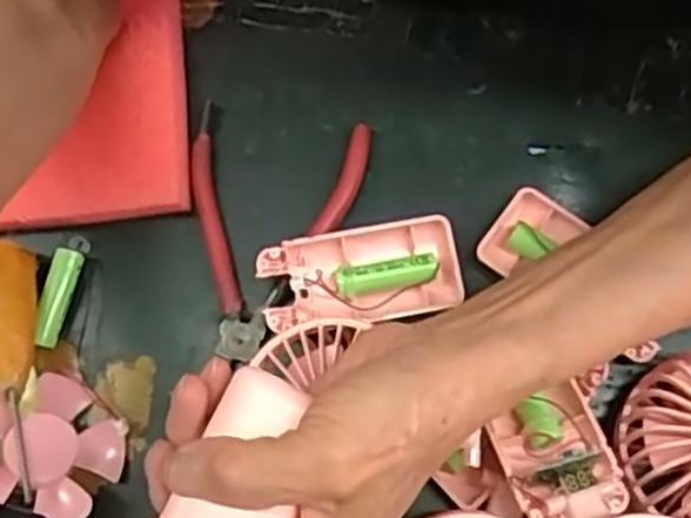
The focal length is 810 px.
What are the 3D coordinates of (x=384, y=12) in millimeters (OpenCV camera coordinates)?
(21, -134, 442)

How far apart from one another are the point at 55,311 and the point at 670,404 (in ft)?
0.948

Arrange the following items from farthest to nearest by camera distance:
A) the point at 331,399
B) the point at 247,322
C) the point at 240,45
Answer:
the point at 240,45 > the point at 247,322 > the point at 331,399

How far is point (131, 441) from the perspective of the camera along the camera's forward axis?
0.386m

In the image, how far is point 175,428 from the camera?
0.980 ft

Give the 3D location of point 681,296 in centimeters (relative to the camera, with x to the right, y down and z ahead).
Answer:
(13.1, 1.5, 31.4)

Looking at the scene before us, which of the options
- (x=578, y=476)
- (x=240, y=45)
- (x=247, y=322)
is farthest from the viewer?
(x=240, y=45)

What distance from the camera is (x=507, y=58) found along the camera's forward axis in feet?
1.411

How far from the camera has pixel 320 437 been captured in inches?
10.23

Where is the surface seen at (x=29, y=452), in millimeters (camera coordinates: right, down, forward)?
(-142, 87, 363)

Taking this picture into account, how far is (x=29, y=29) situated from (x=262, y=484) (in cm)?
21.0

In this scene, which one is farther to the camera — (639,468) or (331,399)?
(639,468)

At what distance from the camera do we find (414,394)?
0.270m

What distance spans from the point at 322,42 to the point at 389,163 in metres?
0.078

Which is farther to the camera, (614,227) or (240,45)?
(240,45)

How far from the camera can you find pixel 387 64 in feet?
1.425

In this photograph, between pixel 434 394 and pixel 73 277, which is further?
pixel 73 277

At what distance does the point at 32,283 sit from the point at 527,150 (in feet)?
0.833

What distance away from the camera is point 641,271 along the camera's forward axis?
0.314 meters

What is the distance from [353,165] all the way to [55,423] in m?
0.189

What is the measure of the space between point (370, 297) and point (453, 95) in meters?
0.120

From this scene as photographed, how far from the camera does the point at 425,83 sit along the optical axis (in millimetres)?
431

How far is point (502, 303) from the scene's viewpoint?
0.310m
